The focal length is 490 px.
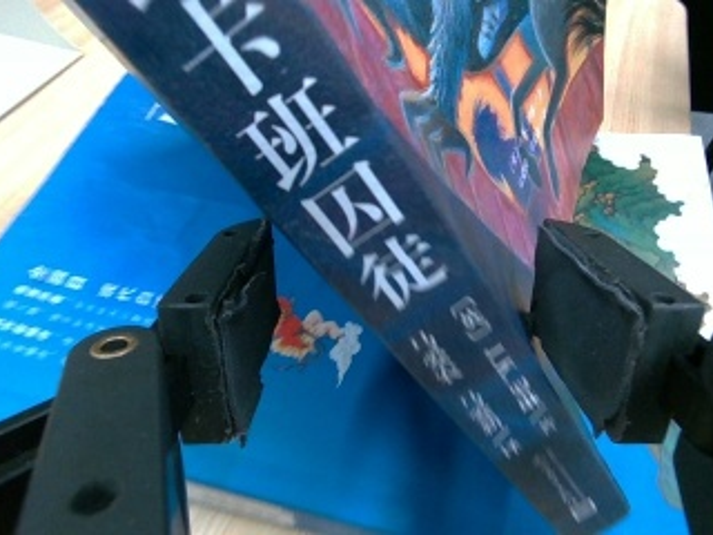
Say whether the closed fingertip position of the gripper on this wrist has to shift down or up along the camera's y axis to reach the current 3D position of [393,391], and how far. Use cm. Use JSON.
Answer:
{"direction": "down", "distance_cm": 3.3}

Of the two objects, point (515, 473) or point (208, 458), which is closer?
point (515, 473)

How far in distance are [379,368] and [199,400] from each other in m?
0.07

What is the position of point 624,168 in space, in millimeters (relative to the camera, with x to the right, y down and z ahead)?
(109, -40, 192)

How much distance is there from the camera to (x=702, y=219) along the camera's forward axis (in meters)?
0.18

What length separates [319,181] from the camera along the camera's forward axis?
0.07 meters

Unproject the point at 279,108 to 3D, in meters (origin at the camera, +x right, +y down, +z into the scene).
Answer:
(-0.010, -0.020, 0.061)

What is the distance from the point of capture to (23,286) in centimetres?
15.6

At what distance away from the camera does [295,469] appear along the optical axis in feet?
0.41

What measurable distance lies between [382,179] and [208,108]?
0.02 meters

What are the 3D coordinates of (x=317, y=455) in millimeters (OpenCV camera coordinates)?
(-10, 49, 127)

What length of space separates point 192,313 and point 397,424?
3.09 inches

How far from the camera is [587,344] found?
8.1 cm

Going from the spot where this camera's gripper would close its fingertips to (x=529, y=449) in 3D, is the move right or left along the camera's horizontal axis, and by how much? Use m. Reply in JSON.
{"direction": "right", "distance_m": 0.022}

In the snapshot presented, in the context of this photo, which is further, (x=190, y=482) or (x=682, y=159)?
(x=682, y=159)

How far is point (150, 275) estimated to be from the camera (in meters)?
0.16

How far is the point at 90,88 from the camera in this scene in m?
0.28

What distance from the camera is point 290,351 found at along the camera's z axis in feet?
0.47

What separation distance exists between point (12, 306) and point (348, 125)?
14.2 centimetres

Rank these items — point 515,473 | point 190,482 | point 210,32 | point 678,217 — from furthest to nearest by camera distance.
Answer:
point 678,217 → point 190,482 → point 515,473 → point 210,32

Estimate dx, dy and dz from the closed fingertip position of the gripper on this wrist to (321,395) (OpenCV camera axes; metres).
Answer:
(-0.023, 0.034, 0.025)

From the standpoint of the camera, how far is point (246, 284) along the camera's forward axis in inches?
3.33

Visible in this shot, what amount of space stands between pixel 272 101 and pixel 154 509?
4.7cm

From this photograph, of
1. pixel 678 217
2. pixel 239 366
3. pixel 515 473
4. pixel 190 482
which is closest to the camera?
pixel 239 366

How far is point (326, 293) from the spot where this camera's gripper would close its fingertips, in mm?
51

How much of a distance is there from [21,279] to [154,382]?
0.12m

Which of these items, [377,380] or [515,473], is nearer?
[515,473]
